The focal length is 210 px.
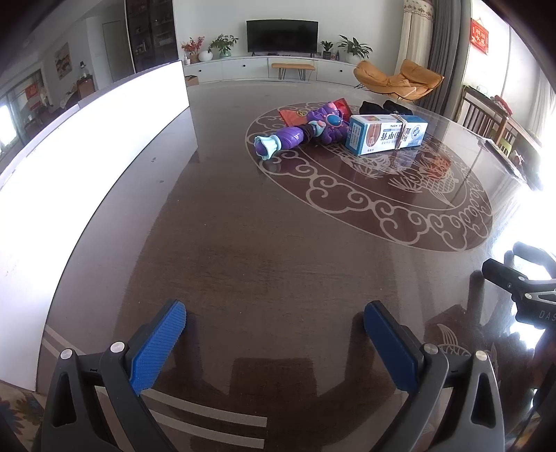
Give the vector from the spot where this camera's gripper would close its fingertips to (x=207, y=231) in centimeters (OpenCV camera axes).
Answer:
(-4.6, -4.3, 1.5)

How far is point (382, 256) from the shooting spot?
0.132 meters

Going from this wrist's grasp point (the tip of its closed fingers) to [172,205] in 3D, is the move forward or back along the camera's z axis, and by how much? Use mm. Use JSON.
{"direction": "forward", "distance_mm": 32}

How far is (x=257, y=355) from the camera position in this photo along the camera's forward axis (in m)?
0.099

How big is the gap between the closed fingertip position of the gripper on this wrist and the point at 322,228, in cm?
5.8

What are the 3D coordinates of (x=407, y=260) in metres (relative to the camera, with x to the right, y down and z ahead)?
(0.095, 0.013, 0.130)

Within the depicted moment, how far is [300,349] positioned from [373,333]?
0.038 metres

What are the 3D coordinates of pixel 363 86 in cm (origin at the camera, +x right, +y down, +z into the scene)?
(93.3, -161.0, 163.6)

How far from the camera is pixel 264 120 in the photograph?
0.258m

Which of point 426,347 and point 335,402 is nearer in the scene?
point 426,347

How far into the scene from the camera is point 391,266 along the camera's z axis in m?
0.128

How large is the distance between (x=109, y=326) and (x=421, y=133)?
386mm

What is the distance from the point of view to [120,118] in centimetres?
16.7

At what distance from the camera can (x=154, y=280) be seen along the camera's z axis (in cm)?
12.3

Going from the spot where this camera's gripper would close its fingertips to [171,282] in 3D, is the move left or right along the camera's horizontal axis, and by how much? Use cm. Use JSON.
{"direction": "left", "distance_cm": 6.4}

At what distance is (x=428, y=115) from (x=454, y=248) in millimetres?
485

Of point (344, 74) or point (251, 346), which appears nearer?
point (251, 346)

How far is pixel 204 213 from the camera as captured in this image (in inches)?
6.12

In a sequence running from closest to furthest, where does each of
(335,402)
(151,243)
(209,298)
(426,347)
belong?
(426,347)
(335,402)
(209,298)
(151,243)

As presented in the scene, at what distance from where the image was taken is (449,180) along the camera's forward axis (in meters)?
0.191

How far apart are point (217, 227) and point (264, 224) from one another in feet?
0.112

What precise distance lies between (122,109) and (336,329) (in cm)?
29.5

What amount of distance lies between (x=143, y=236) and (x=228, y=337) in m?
0.102

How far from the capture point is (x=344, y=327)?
107 millimetres

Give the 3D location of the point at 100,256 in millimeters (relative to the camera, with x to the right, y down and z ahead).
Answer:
(-142, 11, 133)

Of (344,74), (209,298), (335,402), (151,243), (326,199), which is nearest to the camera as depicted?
(335,402)

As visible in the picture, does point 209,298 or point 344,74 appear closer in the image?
point 209,298
